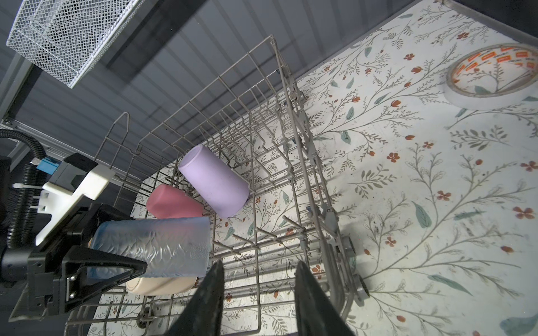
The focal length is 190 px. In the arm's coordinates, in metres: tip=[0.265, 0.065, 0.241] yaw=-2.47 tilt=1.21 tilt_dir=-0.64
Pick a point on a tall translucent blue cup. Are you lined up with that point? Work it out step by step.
Tall translucent blue cup: pixel (163, 247)
Spot straight below the gripper: (357, 301)
Error right in the image ≈ -0.191 m
Error up in the image ≈ 0.056 m
Image right, in the arm's axes = (cos(yaw), sin(yaw)) = (cos(-2.47), sin(-2.47)) = (-0.783, -0.622)
Image up, in the arm's axes = (-sin(yaw), cos(yaw)) = (0.622, -0.783)
Move = error right × image right + error up × image up = -0.191 × (-0.783, -0.622) + 0.056 × (0.622, -0.783) = (0.184, 0.075) m
New position = tip + move = (0.265, 0.065) + (0.184, 0.075) = (0.449, 0.140) m
Length of the move = √(0.184² + 0.075²) = 0.199 m
Lined up (within 0.02 m)? 0.199 ≥ 0.02, so no
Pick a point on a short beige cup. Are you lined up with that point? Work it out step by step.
Short beige cup: pixel (163, 285)
Spot straight below the gripper: (357, 301)
Error right in the image ≈ -0.282 m
Error up in the image ≈ 0.029 m
Image right, in the arm's axes = (cos(yaw), sin(yaw)) = (cos(-2.47), sin(-2.47)) = (-0.783, -0.622)
Image up, in the arm's axes = (-sin(yaw), cos(yaw)) = (0.622, -0.783)
Move = error right × image right + error up × image up = -0.282 × (-0.783, -0.622) + 0.029 × (0.622, -0.783) = (0.239, 0.153) m
New position = tip + move = (0.265, 0.065) + (0.239, 0.153) = (0.504, 0.218) m
Length of the move = √(0.239² + 0.153²) = 0.284 m
Lined up (within 0.02 m)? 0.284 ≥ 0.02, so no
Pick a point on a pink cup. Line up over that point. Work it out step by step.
Pink cup: pixel (171, 204)
Spot straight below the gripper: (357, 301)
Error right in the image ≈ -0.294 m
Error up in the image ≈ 0.167 m
Image right, in the arm's axes = (cos(yaw), sin(yaw)) = (cos(-2.47), sin(-2.47)) = (-0.783, -0.622)
Image up, in the arm's axes = (-sin(yaw), cos(yaw)) = (0.622, -0.783)
Move = error right × image right + error up × image up = -0.294 × (-0.783, -0.622) + 0.167 × (0.622, -0.783) = (0.334, 0.052) m
New position = tip + move = (0.265, 0.065) + (0.334, 0.052) = (0.599, 0.117) m
Length of the move = √(0.334² + 0.052²) = 0.338 m
Lined up before moving (within 0.02 m)? 0.338 ≥ 0.02, so no
